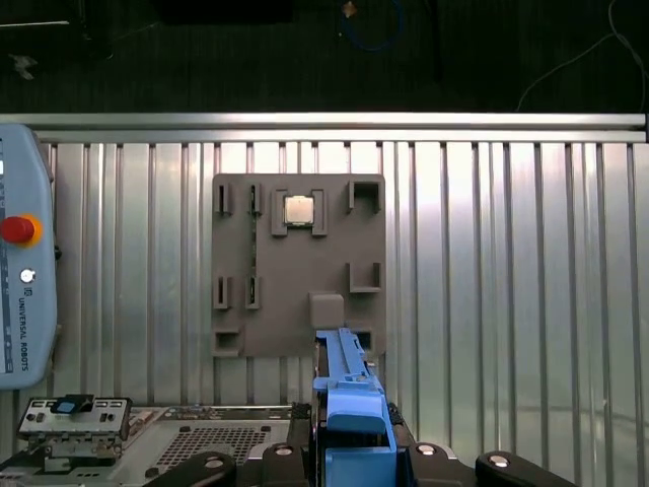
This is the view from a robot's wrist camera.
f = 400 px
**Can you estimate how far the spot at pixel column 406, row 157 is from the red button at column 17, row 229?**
440 mm

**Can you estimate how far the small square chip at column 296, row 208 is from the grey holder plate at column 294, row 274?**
77 mm

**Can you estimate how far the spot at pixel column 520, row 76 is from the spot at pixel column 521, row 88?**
42 mm

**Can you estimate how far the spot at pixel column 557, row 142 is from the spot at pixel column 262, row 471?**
539 mm

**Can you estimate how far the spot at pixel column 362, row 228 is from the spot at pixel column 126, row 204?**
286 mm

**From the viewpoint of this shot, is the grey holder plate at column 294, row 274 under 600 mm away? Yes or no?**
yes

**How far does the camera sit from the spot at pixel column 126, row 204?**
482 mm

